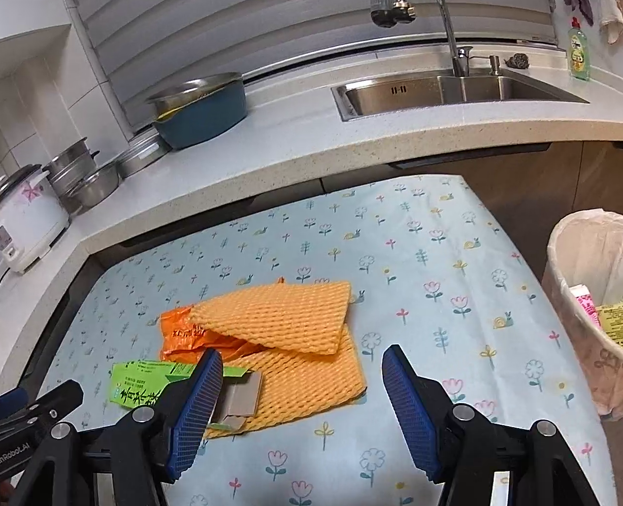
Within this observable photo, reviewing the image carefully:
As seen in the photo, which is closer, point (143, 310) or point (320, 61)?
point (143, 310)

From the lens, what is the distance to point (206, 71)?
85.2 centimetres

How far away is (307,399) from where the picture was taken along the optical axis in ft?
0.663

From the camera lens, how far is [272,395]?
214 mm

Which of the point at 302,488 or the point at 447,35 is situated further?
the point at 447,35

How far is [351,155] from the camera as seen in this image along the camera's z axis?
41.9 cm

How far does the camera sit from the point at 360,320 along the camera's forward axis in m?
0.260

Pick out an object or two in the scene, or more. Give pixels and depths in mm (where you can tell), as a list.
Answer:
- carton (143, 384): 240 mm
- netting (291, 335): 223 mm
- white-lined trash bin (621, 300)
- bag (187, 335): 271 mm
- sink (448, 88): 748 mm
- dish soap bottle (579, 51)

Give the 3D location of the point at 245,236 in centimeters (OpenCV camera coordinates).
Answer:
(-9.5, -2.4, 43.0)

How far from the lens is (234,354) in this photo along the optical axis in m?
0.248

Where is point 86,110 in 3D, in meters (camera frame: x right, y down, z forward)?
(-0.846, -0.571, 0.839)

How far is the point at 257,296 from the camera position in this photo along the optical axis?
26.0 centimetres

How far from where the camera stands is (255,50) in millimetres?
818

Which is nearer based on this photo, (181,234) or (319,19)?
(181,234)

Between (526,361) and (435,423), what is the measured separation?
172mm

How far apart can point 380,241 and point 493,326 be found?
15.9 centimetres

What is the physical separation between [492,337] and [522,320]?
3.3 centimetres

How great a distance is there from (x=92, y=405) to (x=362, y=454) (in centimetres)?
31.8
